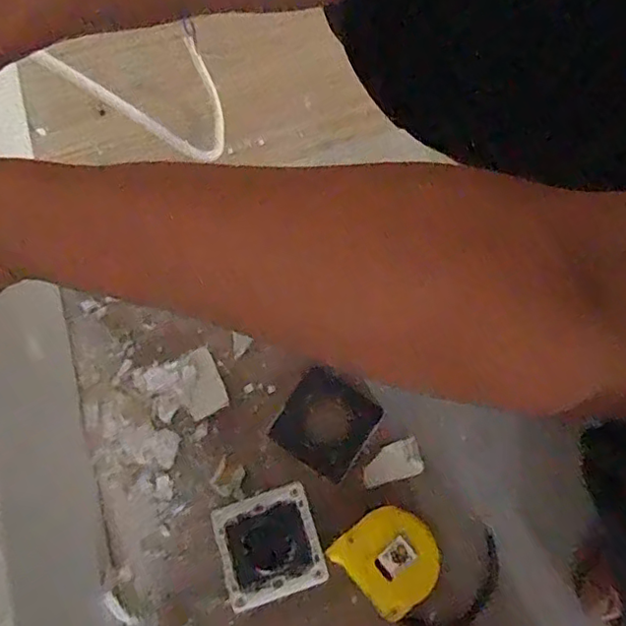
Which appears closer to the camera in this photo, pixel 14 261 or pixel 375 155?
pixel 14 261

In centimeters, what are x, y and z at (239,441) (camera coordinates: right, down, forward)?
(-7.0, 12.2, 55.2)

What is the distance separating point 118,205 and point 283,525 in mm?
357

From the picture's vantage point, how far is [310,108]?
69.8 centimetres

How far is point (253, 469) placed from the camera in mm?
542

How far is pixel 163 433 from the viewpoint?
553 millimetres

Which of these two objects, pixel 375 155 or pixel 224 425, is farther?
pixel 375 155

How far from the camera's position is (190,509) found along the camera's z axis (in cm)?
53.4

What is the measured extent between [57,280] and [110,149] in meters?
0.520

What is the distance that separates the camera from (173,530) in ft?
1.730

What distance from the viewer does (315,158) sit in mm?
692

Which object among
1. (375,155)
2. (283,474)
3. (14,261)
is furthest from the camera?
(375,155)

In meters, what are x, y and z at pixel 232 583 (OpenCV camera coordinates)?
(-0.066, 0.222, 0.481)

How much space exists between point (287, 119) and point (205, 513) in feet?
1.496

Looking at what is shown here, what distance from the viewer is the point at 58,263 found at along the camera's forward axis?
21.1 centimetres

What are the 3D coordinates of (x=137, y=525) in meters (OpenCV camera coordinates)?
(-0.159, 0.192, 0.529)

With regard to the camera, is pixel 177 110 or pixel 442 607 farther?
pixel 177 110

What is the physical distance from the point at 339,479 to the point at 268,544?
0.087m

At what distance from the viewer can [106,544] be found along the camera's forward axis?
522mm

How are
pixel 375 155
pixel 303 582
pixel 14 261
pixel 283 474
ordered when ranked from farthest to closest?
1. pixel 375 155
2. pixel 283 474
3. pixel 303 582
4. pixel 14 261

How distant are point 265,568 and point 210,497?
0.087 meters

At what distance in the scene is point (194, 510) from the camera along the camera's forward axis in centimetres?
53.3

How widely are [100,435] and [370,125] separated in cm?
46.0
